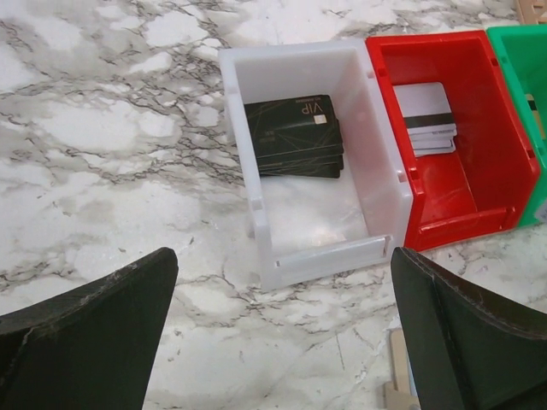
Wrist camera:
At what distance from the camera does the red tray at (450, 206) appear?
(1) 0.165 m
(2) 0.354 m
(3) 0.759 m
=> 2
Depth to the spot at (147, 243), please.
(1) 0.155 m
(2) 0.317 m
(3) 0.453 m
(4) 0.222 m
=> 2
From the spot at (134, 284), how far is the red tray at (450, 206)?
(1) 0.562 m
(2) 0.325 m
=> 2
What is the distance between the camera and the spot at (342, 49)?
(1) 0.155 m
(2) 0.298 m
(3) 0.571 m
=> 2
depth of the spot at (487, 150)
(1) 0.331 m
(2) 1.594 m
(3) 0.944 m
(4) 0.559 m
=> 1
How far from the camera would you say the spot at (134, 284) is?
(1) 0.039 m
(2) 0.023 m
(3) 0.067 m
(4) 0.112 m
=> 4
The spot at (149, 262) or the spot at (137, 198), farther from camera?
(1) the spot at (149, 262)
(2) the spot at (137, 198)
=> 2
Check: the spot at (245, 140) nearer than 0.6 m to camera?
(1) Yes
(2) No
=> 1
